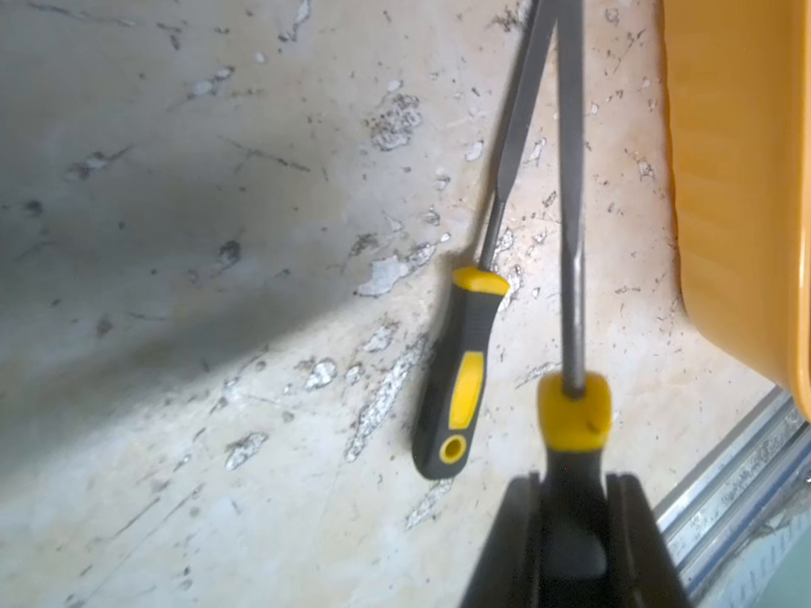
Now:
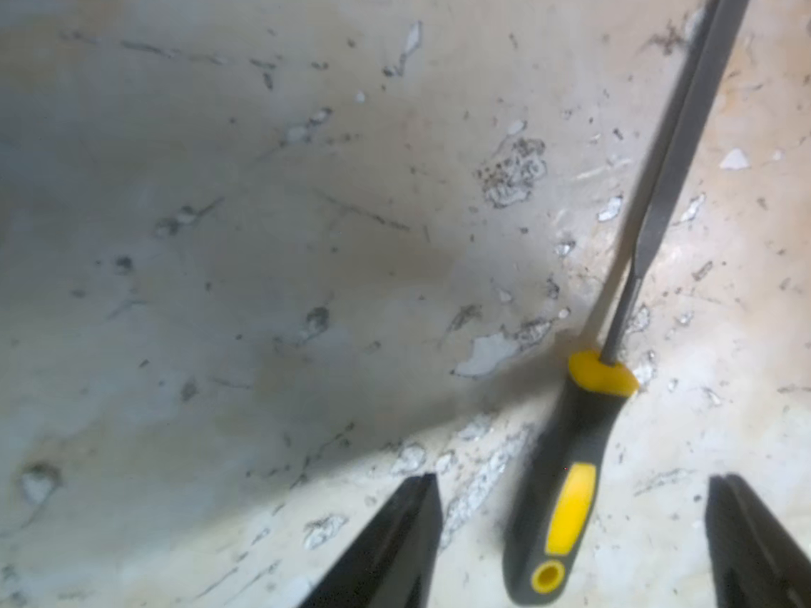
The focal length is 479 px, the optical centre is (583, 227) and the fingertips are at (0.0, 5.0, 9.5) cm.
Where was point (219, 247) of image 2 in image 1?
[131, 189]
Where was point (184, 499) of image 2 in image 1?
[100, 434]
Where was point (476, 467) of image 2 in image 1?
[381, 376]
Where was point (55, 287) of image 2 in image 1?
out of view
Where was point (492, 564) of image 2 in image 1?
[403, 462]
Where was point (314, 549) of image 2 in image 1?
[236, 469]
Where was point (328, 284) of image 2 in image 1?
[238, 220]
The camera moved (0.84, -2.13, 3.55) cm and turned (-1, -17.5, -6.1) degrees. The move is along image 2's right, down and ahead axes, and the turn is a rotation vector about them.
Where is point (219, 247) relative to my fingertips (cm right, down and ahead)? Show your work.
Match in image 1: (131, 189)
Lens distortion: small
With the camera's turn undone = (131, 189) rotated by (1, 17.5, 6.1) degrees = (356, 157)
Shift in x = 356 - 219 = 137 px
Pixels from centre = 356 - 583 = -227 px
Depth = (focal length × move right - pixels from centre × move ahead) / shift = (479 × 0.84 - (-227) × 3.55) / 137 = (402.36 - (-805.85)) / 137 = 1208.21 / 137 = 8.8 cm
Right of the camera = (x - centre x) × depth / focal length = (219 - 583) × 8.8 / 479 = -6.7 cm
Down from the camera = (y - centre y) × depth / focal length = (247 - 227) × 8.8 / 479 = 0.4 cm
From the fingertips = (right, down, depth) - fingertips = (-6.7, 0.4, 8.8) - (0.0, 5.0, 9.5) = (-6.7, -4.6, -0.7) cm
Would the fingertips close on that exact spot? no
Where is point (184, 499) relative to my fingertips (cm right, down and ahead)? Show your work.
Match in image 1: (100, 434)
Lens distortion: small
With the camera's turn undone = (100, 434) rotated by (1, 17.5, 6.1) degrees = (319, 348)
Shift in y = 348 - 499 = -151 px
Pixels from centre = 348 - 227 = 121 px
Depth = (focal length × move down - pixels from centre × move ahead) / shift = (479 × (-2.13) - 121 × 3.55) / (-151) = (-1020.27 - 429.55) / (-151) = -1449.82 / (-151) = 9.6 cm
Right of the camera ≈ -8.0 cm
Down from the camera ≈ 5.1 cm
From the fingertips = (right, down, depth) - fingertips = (-8.0, 5.1, 9.6) - (0.0, 5.0, 9.5) = (-8.0, 0.1, 0.1) cm
Would the fingertips close on that exact spot? no
